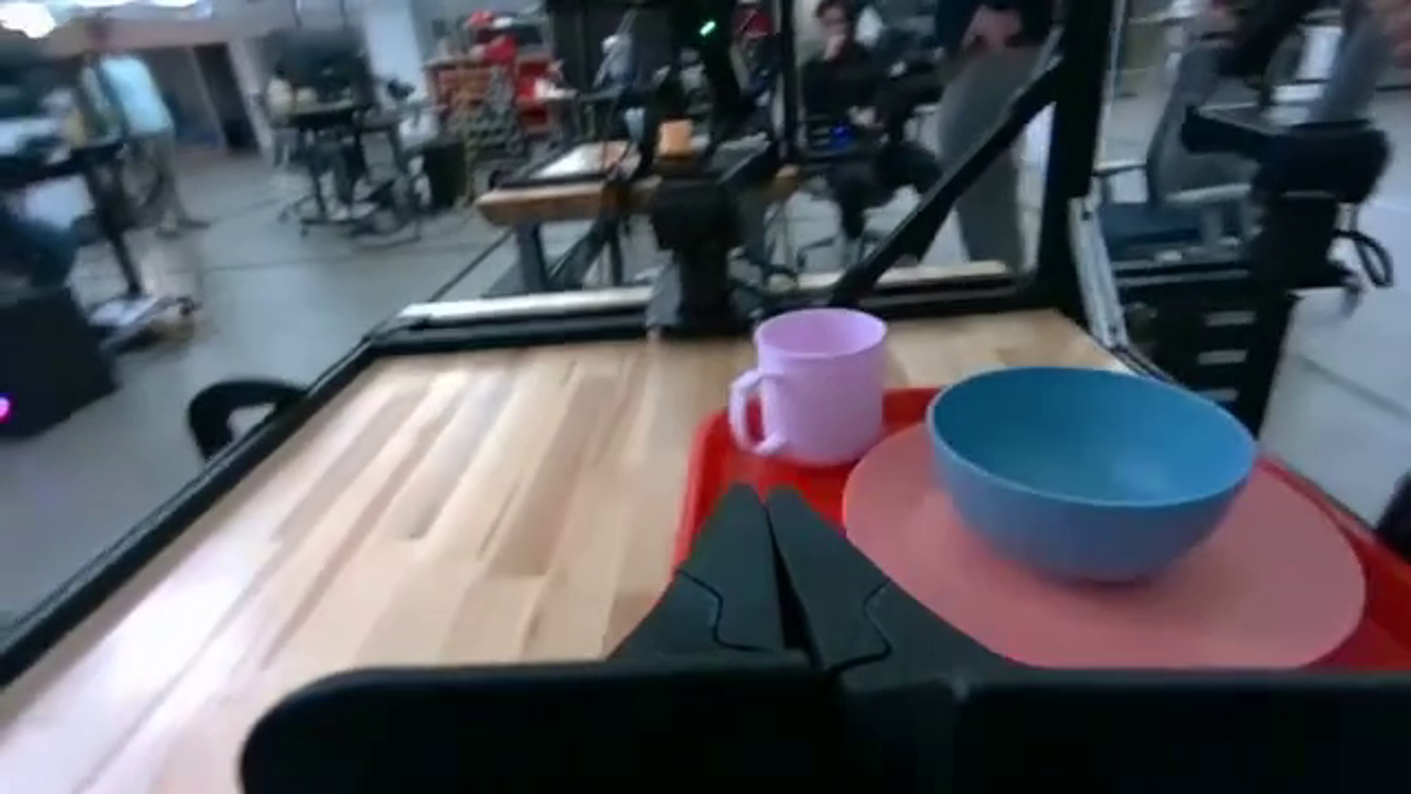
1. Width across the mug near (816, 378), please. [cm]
I'd put it at 10.1 centimeters.
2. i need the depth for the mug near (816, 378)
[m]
0.450 meters, roughly.
